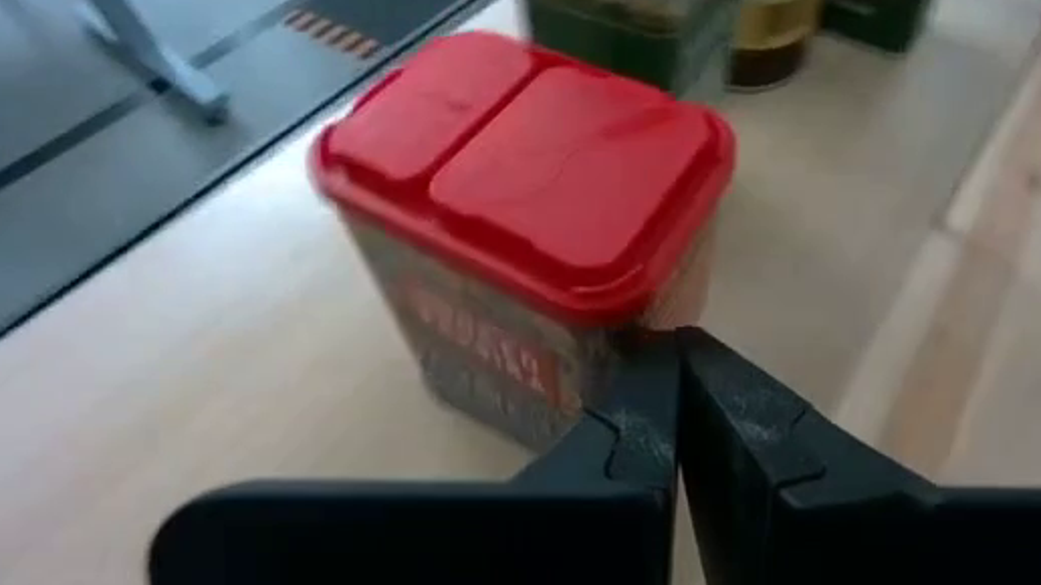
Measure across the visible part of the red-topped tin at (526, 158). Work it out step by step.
True size ~ 5.7 cm
Opposite edges: (458, 346), (564, 56)
Size in the image = sqrt((564 - 458)**2 + (346 - 56)**2) = 309 px
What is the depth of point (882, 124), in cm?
22.5
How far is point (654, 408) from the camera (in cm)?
7.4
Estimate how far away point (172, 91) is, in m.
1.695
